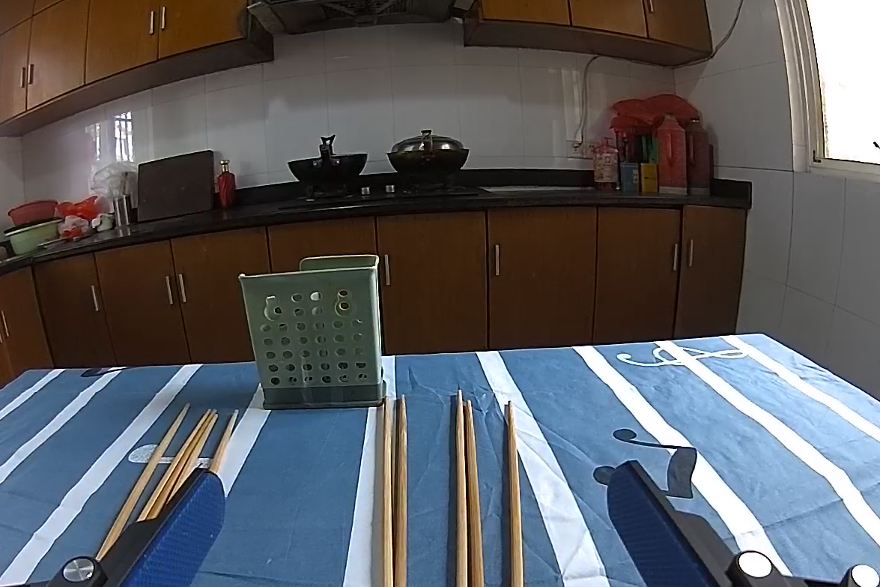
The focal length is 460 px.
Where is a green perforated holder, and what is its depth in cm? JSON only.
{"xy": [317, 337], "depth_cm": 44.7}
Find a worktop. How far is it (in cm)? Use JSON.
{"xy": [754, 450], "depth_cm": 33.6}
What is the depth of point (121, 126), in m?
1.860
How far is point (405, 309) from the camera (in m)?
1.652
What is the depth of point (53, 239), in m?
1.791
